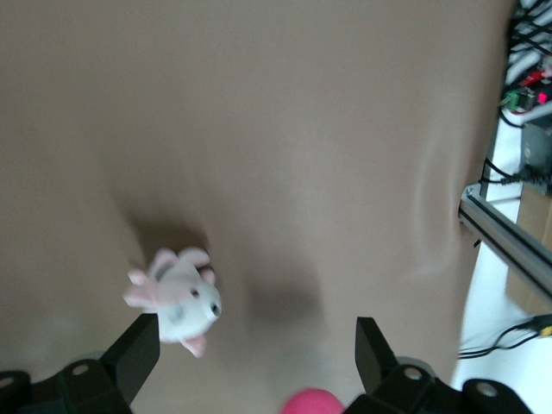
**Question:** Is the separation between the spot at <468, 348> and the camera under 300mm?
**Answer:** no

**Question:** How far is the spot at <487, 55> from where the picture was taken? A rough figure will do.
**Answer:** 46cm

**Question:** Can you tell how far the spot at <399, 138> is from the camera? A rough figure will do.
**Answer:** 52cm

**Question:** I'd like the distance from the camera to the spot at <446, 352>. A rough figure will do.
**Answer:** 81cm

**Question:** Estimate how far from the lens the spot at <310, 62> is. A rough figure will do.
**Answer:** 45cm

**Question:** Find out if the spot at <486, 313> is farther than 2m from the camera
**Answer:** no

